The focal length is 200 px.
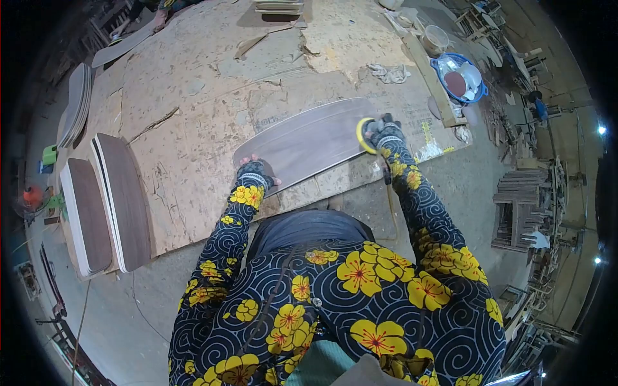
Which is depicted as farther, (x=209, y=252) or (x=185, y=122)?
(x=185, y=122)

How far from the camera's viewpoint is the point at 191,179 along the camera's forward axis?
0.57m

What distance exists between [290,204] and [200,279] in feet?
1.20

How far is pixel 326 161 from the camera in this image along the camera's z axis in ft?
1.80

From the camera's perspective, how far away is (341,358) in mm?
148

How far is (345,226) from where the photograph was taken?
432mm

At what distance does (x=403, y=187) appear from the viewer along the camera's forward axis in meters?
0.42

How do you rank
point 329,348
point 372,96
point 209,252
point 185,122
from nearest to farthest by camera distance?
point 329,348, point 209,252, point 185,122, point 372,96

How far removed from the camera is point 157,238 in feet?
1.83

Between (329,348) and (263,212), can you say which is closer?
(329,348)

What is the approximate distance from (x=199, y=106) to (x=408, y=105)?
31.02 inches

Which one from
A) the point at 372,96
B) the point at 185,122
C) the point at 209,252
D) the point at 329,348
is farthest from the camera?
the point at 372,96

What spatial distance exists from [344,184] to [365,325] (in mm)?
496

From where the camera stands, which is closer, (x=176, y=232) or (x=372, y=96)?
(x=176, y=232)

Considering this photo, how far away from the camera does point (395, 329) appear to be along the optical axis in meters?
0.16

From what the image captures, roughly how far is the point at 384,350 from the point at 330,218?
0.32m

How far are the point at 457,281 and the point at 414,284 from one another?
6.5 centimetres

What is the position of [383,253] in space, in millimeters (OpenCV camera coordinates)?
(108, 74, 265)

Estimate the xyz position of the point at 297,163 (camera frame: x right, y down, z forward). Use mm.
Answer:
(-32, -109, 544)

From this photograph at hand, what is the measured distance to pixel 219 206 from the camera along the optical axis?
60.1 centimetres

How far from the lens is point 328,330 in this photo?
0.600ft

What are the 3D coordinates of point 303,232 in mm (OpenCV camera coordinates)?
(-11, 60, 394)

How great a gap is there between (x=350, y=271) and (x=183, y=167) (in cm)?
60.5
